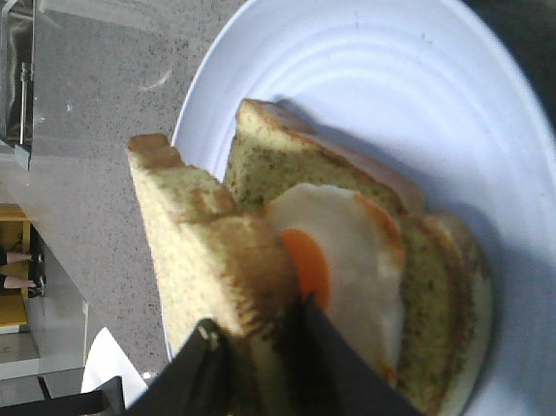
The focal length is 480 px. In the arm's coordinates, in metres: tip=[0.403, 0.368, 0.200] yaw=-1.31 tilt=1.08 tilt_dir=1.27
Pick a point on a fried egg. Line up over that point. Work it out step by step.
Fried egg: pixel (334, 266)
Going straight down, the gripper lands at: (396, 338)
Error right in the image ~ -0.010 m
Error up in the image ~ 0.021 m
Image right, in the arm's axes = (cos(yaw), sin(yaw)) = (cos(-1.31), sin(-1.31)) = (0.258, -0.966)
Image up, in the arm's axes = (-sin(yaw), cos(yaw)) = (0.966, 0.258)
Move = error right * image right + error up * image up = -0.010 * (0.258, -0.966) + 0.021 * (0.966, 0.258) = (0.018, 0.015) m
Target = tip + move = (0.403, 0.368) + (0.018, 0.015) = (0.421, 0.383) m
Distance to move = sqrt(0.018**2 + 0.015**2) = 0.023 m
Lined up before the move (within 0.02 m)? 0.023 >= 0.02, so no
